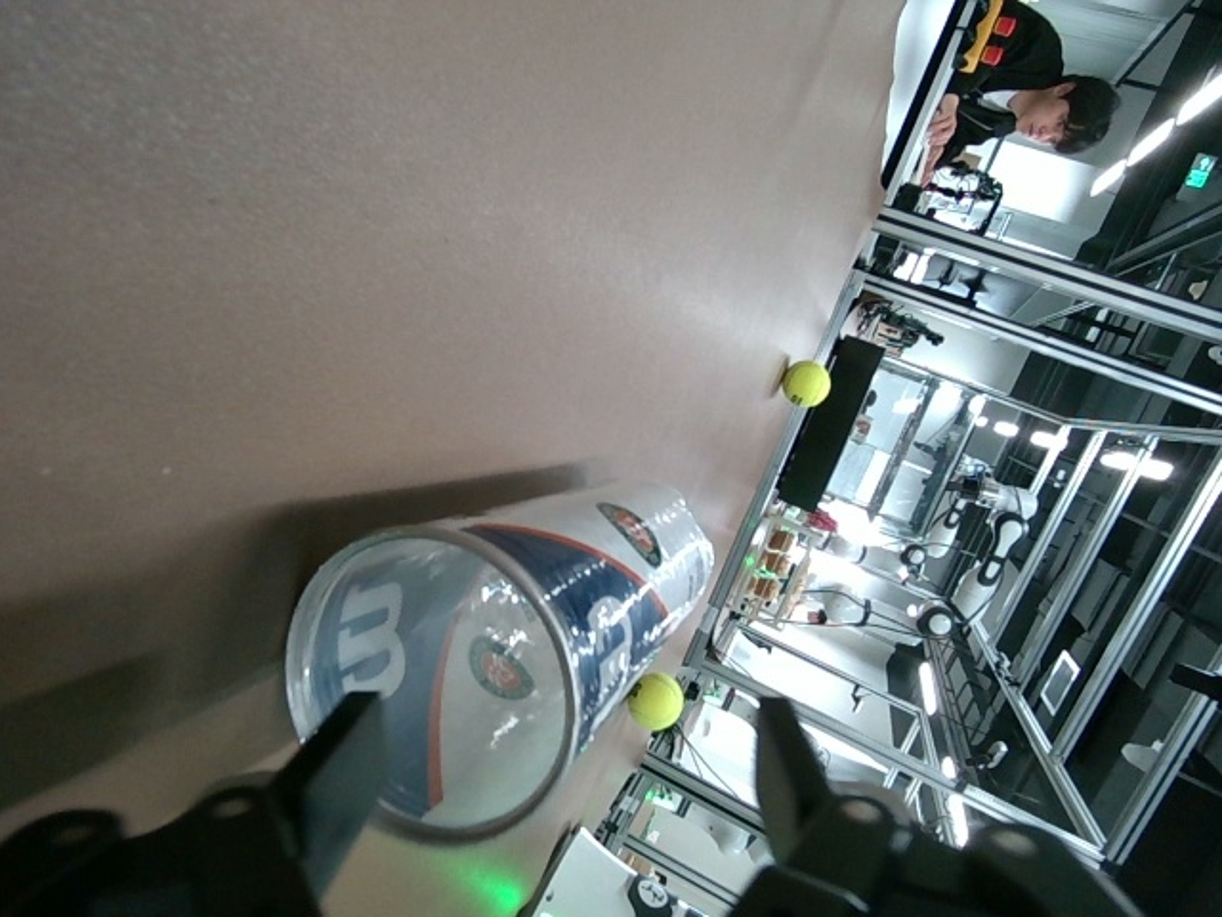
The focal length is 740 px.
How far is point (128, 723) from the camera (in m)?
0.137
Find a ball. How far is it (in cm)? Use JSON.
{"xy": [655, 698], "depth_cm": 89.2}
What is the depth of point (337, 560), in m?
0.172
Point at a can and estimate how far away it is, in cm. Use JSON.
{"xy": [503, 629], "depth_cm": 19.6}
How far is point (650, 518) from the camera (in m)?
0.265
